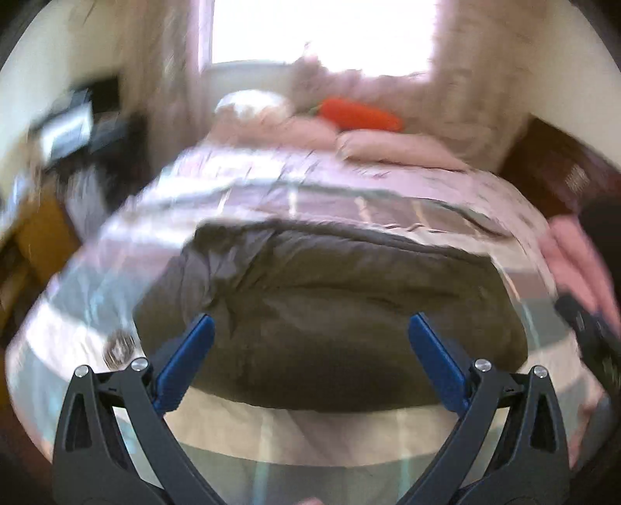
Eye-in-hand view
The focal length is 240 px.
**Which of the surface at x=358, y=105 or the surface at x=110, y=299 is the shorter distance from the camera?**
The surface at x=110, y=299.

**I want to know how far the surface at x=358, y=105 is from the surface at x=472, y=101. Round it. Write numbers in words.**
Seventy-eight centimetres.

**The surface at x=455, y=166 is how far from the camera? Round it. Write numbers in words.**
One hundred eight centimetres.

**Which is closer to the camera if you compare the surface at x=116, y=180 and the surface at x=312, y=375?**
The surface at x=312, y=375.

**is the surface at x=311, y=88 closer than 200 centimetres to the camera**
Yes.

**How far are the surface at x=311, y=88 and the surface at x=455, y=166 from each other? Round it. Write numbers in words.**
Ninety-two centimetres.

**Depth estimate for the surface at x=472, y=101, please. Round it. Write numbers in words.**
One hundred five centimetres.

